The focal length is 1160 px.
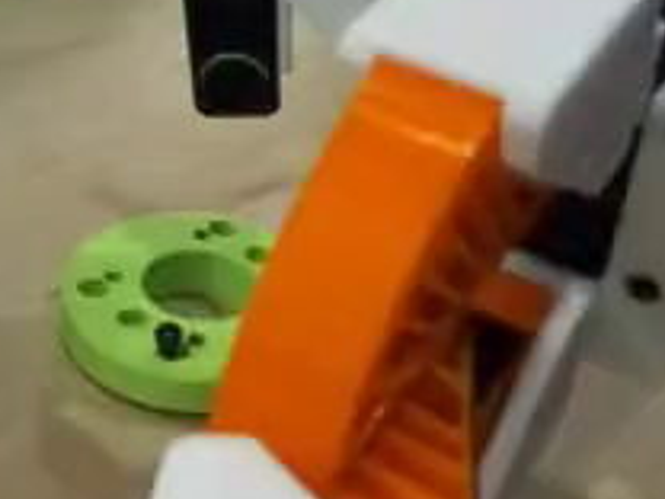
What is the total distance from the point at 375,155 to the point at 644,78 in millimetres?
69

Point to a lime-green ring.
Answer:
(171, 311)

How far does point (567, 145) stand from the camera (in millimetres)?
163

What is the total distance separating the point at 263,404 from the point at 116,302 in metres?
0.268

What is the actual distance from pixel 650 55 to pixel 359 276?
0.083 m

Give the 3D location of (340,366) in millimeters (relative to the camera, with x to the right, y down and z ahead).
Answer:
(1, 13, 132)

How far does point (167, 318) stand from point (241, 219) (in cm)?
9.6

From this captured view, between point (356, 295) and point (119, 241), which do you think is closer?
point (356, 295)

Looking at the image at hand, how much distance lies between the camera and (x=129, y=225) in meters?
0.425

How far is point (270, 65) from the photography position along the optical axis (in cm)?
35.1

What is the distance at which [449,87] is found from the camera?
0.152 meters

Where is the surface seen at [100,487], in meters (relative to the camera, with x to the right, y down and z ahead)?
(-0.068, 0.071, 0.354)

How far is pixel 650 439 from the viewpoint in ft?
1.346

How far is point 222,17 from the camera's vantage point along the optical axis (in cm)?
34.1

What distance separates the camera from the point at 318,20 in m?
0.306

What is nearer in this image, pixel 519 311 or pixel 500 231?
pixel 500 231

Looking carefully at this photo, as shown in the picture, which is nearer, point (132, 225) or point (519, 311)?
point (519, 311)

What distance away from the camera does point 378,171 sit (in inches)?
5.63
